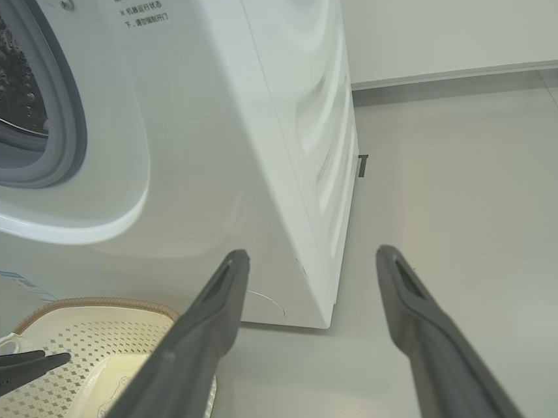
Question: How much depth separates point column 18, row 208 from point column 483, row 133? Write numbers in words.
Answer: Twenty-three centimetres

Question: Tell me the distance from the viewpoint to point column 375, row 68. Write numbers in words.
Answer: Seventy-five centimetres

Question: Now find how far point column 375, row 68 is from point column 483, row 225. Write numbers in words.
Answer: Forty-five centimetres

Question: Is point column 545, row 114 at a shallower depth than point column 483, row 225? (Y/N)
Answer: N

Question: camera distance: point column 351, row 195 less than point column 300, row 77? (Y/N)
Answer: N

